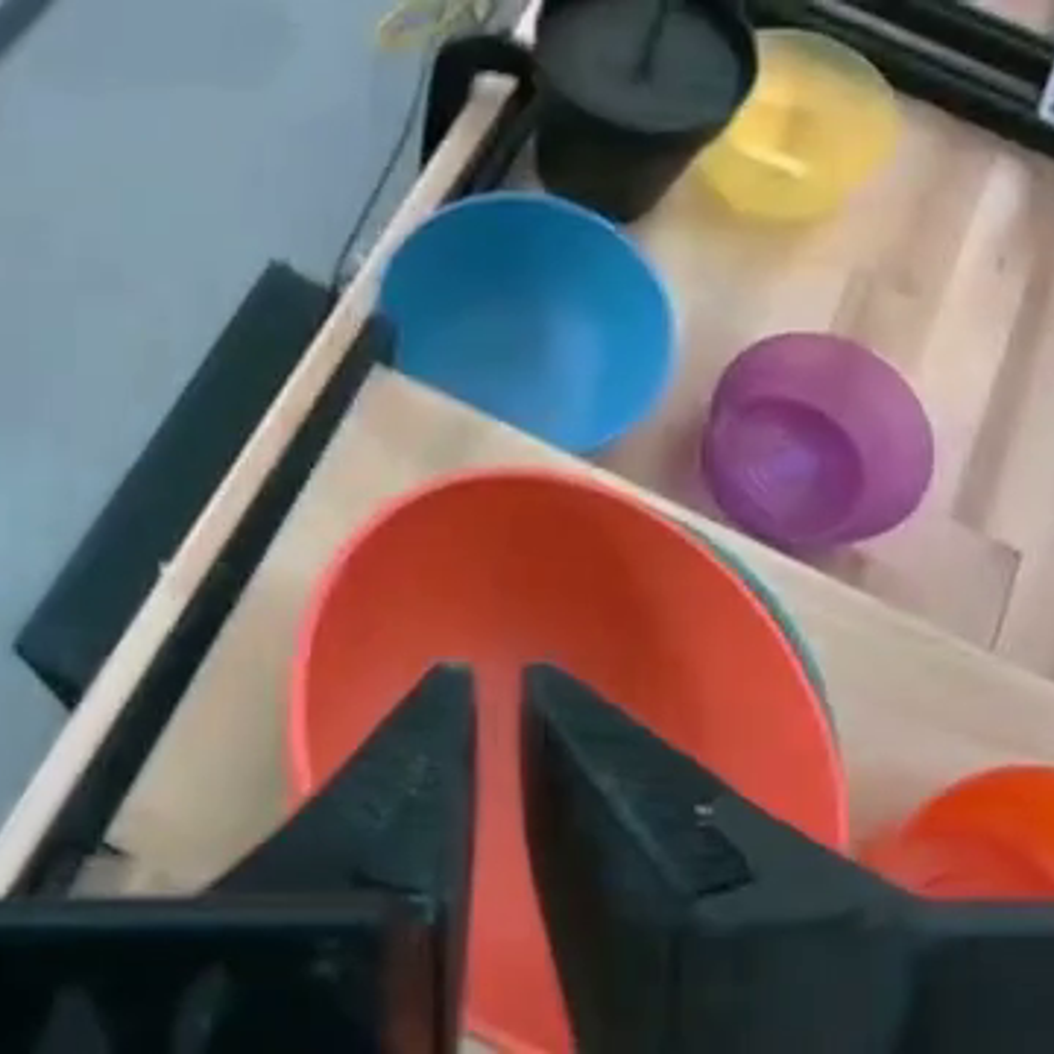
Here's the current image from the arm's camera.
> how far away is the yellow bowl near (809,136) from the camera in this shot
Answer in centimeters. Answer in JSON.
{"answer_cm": 58.9}
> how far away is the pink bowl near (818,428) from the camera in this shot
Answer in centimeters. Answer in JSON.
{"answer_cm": 53.2}
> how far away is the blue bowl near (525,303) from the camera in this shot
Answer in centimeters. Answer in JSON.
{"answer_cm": 51.1}
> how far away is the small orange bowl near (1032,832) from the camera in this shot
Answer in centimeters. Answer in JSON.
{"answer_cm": 31.5}
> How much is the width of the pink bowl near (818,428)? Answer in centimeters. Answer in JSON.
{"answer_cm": 11.4}
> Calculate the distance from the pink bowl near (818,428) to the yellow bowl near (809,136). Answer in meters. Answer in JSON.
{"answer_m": 0.199}
